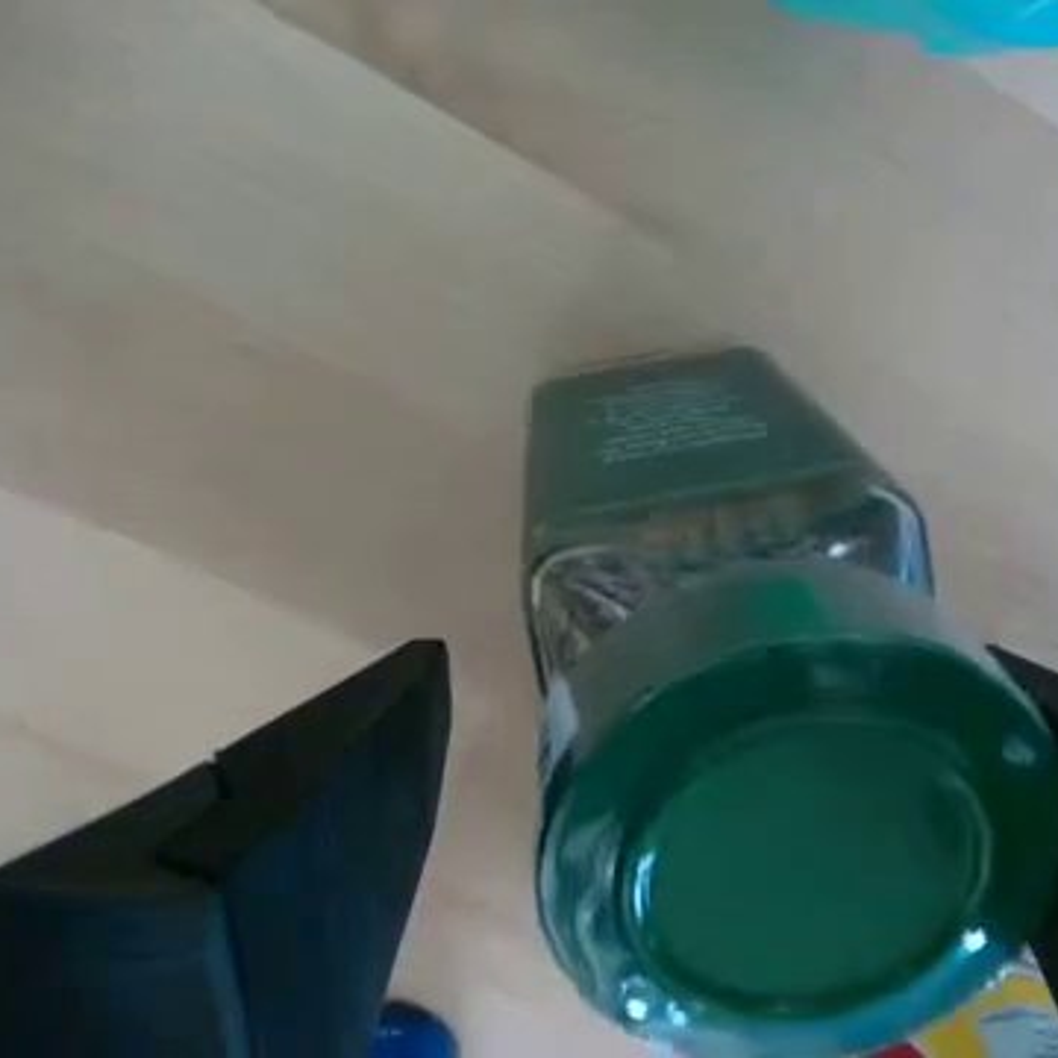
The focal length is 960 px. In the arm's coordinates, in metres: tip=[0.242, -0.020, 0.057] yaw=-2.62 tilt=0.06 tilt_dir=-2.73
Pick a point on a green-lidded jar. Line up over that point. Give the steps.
Green-lidded jar: pixel (780, 733)
Going straight down, the gripper lands at: (713, 686)
Error right in the image ≈ -0.001 m
Error up in the image ≈ 0.017 m, after correcting for the viewing angle (in raw pixels, the point is below the landing spot)
Image right, in the arm's axes = (cos(yaw), sin(yaw)) = (cos(-2.62), sin(-2.62)) = (-0.867, -0.498)
Image up, in the arm's axes = (-sin(yaw), cos(yaw)) = (0.498, -0.867)
Move = error right × image right + error up × image up = -0.001 × (-0.867, -0.498) + 0.017 × (0.498, -0.867) = (0.009, -0.014) m
Goal = tip + move = (0.242, -0.020) + (0.009, -0.014) = (0.251, -0.034) m
Distance to move = √(0.009² + (-0.014)²) = 0.017 m
Lined up already (within 0.02 m)? 0.017 < 0.02, so yes
